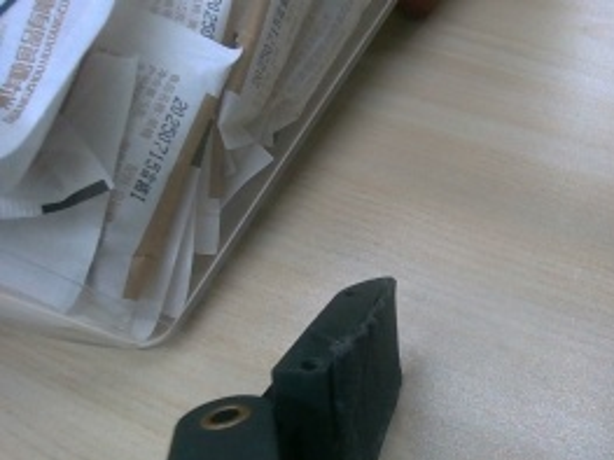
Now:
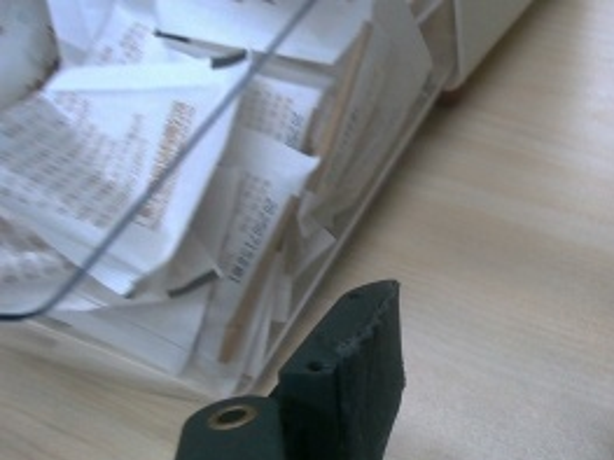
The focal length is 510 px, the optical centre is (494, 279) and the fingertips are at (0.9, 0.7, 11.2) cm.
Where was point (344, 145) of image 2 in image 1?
[274, 36]
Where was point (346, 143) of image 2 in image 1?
[277, 34]
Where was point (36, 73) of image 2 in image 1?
out of view
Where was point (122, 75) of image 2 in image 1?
out of view
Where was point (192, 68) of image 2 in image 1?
out of view
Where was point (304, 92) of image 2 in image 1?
out of view
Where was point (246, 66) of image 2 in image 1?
out of view
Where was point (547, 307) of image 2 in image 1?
[525, 239]
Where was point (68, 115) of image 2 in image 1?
out of view
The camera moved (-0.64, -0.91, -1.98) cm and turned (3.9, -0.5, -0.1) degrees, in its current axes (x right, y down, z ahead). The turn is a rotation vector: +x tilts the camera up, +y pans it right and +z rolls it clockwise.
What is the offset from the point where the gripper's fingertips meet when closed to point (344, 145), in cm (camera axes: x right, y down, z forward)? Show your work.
Same point in image 1: (274, 36)
Lens distortion: small
Corrected for the turn = (274, 36) rotated by (-3.9, 0.5, 0.1) degrees = (286, 78)
Disparity in y = 78 − 145 = -67 px
Pixels from centre = 78 − 279 = -201 px
Depth = (focal length × move down − pixels from centre × move ahead) / disparity = (510 × (-0.91) − (-201) × (-1.98)) / (-67) = (-464.1 − 397.98) / (-67) = -862.08 / (-67) = 12.9 cm
Right of the camera = (x − centre x) × depth / focal length = (344 − 494) × 12.9 / 510 = -3.8 cm
Down from the camera = (y − centre y) × depth / focal length = (145 − 279) × 12.9 / 510 = -3.4 cm
Offset = (right, down, depth) − fingertips = (-3.8, -3.4, 12.9) − (0.9, 0.7, 11.2) = (-4.7, -4.1, 1.7) cm
Between the fingers? no
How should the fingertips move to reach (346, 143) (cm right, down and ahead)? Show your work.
Same point in image 1: (277, 34)
Lens distortion: small
Corrected for the turn = (277, 34) rotated by (-3.9, 0.5, 0.1) degrees = (289, 76)
Disparity in y = 76 − 143 = -67 px
Pixels from centre = 76 − 279 = -203 px
Depth = (focal length × move down − pixels from centre × move ahead) / disparity = (510 × (-0.91) − (-203) × (-1.98)) / (-67) = (-464.1 − 401.94) / (-67) = -866.04 / (-67) = 12.9 cm
Right of the camera = (x − centre x) × depth / focal length = (346 − 494) × 12.9 / 510 = -3.7 cm
Down from the camera = (y − centre y) × depth / focal length = (143 − 279) × 12.9 / 510 = -3.4 cm
Offset = (right, down, depth) − fingertips = (-3.7, -3.4, 12.9) − (0.9, 0.7, 11.2) = (-4.6, -4.1, 1.7) cm
Between the fingers? no
